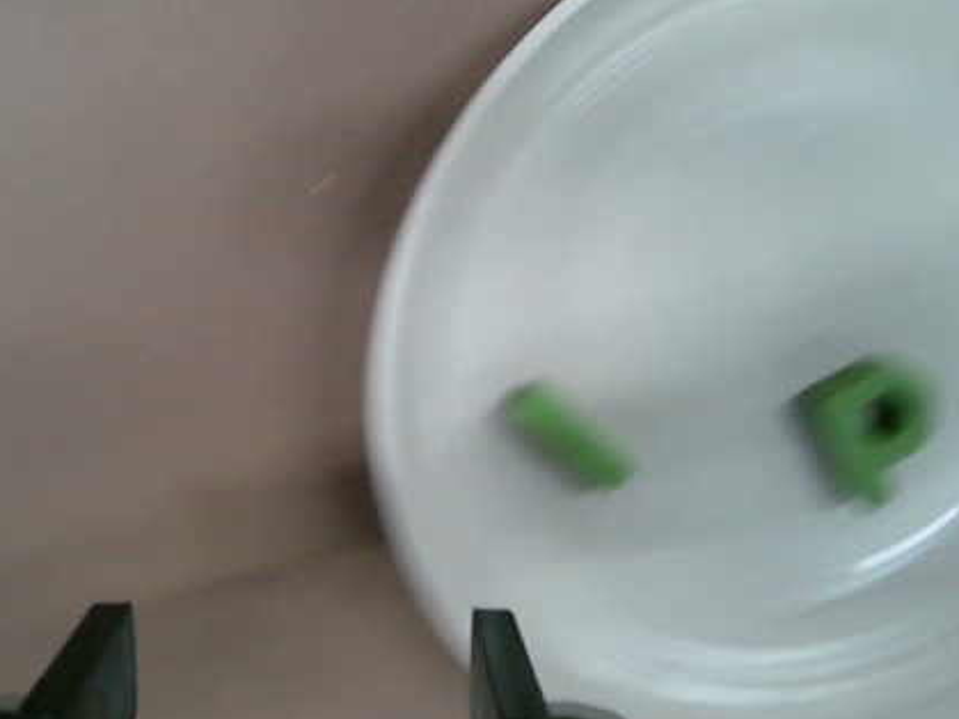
Prompt: The gripper must shift which way to line up with the plate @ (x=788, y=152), left or right?
Response: Right.

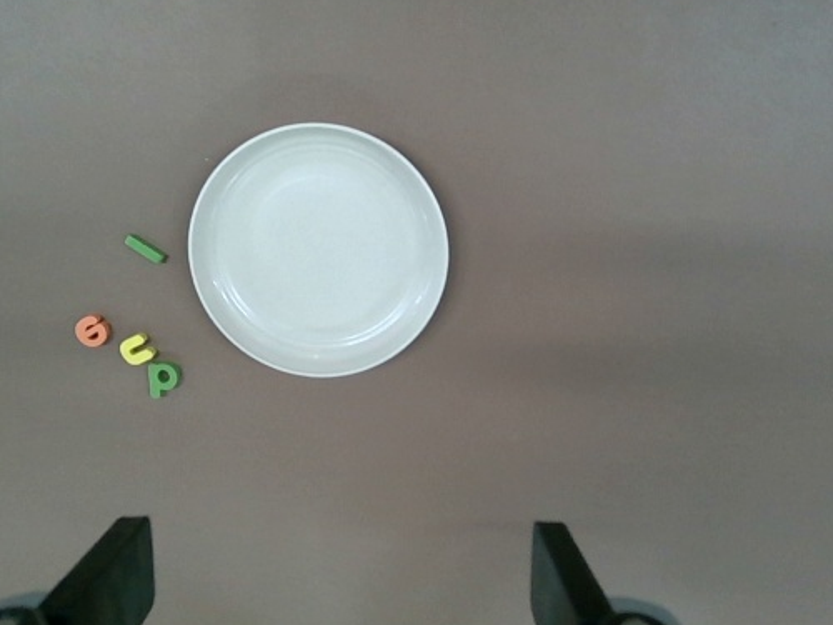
Prompt: The gripper must shift which way to line up with the plate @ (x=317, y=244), left or right?
Response: Left.

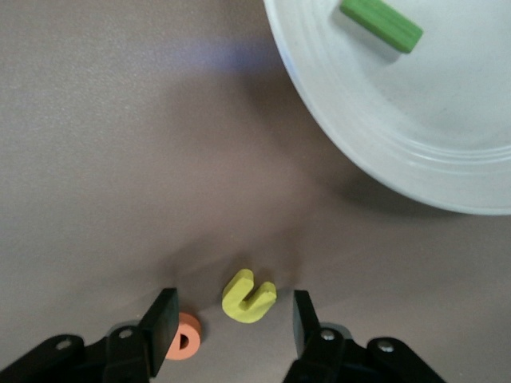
Prompt: The gripper must shift which way to line up with the plate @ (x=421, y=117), left or right?
Response: Right.

